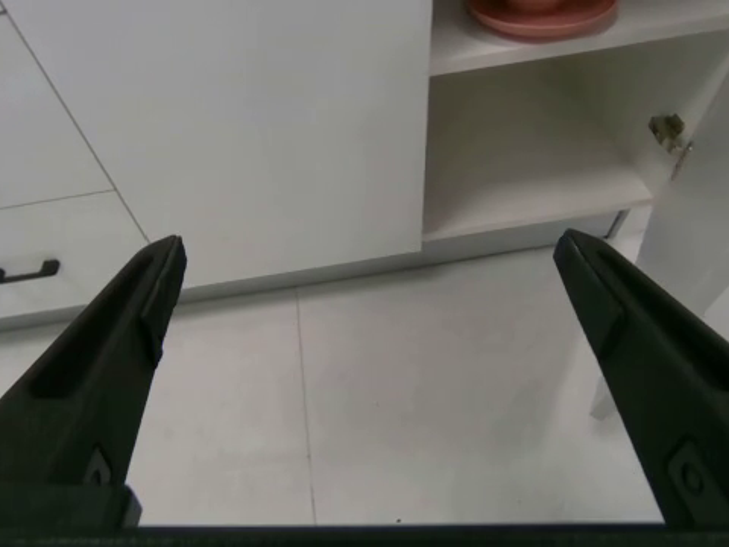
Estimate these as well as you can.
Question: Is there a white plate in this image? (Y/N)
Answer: N.

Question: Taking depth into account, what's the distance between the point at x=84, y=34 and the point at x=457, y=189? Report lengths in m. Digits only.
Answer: 0.579

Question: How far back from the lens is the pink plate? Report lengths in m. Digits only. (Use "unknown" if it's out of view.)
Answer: 0.586

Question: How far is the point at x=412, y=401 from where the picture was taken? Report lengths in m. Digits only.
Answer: 0.756

